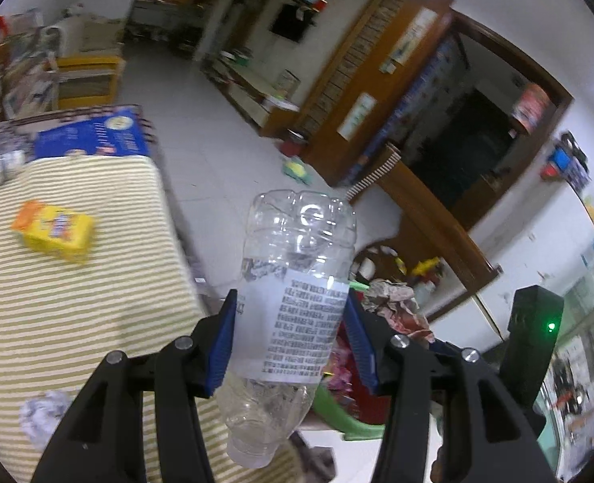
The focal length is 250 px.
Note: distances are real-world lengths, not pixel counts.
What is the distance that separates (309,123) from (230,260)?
1.777 metres

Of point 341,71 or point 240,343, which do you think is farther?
point 341,71

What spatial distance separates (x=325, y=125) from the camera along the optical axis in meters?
2.252

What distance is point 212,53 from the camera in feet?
11.247

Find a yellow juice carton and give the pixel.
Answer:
(54, 231)

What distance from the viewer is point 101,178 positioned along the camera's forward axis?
0.311 meters

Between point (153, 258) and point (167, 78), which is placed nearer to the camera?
point (153, 258)

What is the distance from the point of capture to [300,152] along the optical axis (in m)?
2.425

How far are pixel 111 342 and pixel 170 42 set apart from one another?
5915 mm

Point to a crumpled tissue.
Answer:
(44, 414)

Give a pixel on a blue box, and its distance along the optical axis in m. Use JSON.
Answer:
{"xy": [94, 137], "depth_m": 0.344}

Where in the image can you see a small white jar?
(0,167)

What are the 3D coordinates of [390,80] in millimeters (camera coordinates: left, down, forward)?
(-820, -1381, 1705)

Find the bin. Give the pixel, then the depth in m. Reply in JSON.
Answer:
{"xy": [335, 414], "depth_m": 0.224}

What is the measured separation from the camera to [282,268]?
0.322 ft

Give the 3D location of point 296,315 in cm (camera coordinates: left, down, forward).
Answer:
(0.0, 3.0, 9.8)

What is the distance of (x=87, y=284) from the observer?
21.7 cm

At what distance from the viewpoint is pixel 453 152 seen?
10.103 ft

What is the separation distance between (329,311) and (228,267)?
1.221 metres

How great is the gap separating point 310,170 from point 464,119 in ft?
8.921

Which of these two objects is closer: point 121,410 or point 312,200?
point 121,410

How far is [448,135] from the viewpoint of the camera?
10.018ft

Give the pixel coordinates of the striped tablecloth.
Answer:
[54, 322]
